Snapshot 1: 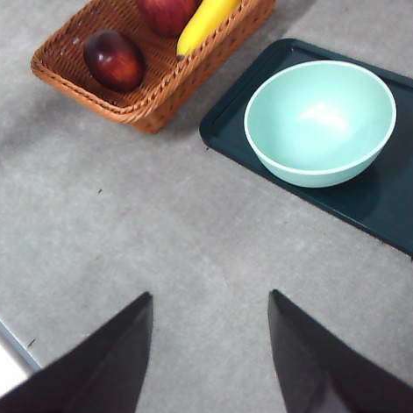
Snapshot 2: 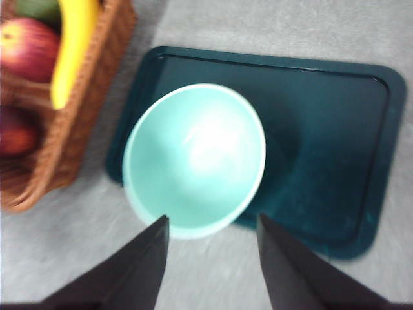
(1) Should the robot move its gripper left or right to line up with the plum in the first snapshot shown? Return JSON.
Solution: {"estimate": "left"}
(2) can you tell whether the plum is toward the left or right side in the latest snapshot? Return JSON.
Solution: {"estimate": "left"}
